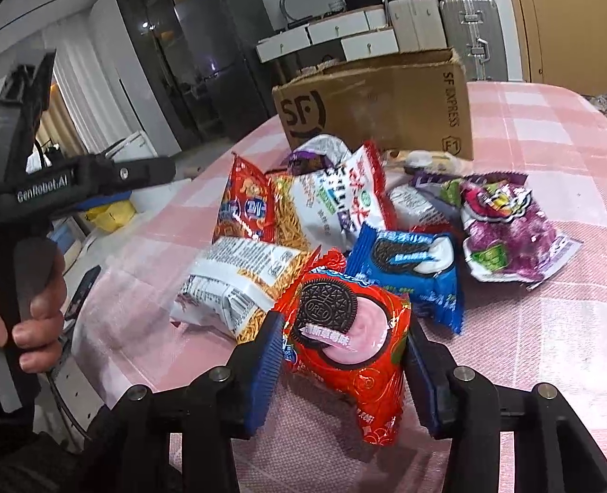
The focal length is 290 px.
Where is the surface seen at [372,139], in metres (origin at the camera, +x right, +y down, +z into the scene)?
(0.071, -0.114, 0.287)

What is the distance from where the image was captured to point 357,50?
168.4cm

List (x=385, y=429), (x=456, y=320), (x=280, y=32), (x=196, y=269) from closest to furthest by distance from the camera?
(x=385, y=429) → (x=456, y=320) → (x=196, y=269) → (x=280, y=32)

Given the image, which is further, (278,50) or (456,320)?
(278,50)

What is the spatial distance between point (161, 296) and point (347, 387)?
248 millimetres

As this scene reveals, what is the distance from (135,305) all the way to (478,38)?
2077 millimetres

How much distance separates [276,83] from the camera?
7.376 ft

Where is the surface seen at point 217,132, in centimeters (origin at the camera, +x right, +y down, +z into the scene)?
(-94.8, -120.4, 284.7)

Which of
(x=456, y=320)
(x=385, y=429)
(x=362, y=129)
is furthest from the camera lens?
(x=362, y=129)

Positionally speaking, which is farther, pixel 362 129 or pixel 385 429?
pixel 362 129

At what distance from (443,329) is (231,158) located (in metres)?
0.52

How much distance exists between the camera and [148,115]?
3.03 metres

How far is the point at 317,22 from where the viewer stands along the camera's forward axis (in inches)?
63.66

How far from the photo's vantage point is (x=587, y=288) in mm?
117

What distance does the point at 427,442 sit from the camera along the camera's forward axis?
10.7 centimetres

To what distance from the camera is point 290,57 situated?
2019 mm

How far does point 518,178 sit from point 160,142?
154.89 inches

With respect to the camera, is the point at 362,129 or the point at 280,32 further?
the point at 280,32

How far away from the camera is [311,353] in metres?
0.10

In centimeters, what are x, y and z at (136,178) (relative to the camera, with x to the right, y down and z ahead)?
(-9.6, -3.8, 14.2)

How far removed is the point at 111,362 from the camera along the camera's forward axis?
0.754 feet

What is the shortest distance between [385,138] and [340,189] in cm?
11.8

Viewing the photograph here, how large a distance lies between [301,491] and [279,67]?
258.2 cm
